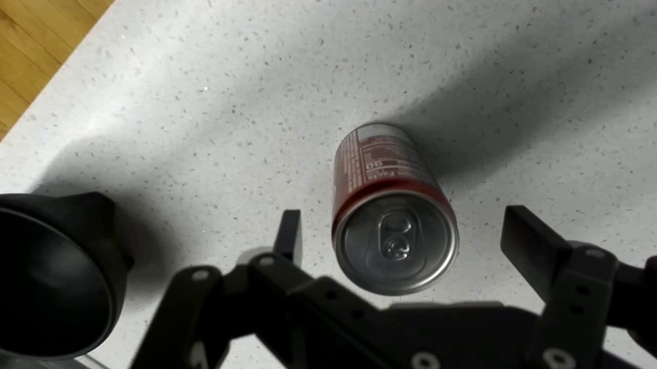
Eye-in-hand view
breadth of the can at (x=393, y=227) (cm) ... 5.0
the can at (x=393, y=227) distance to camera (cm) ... 16.0
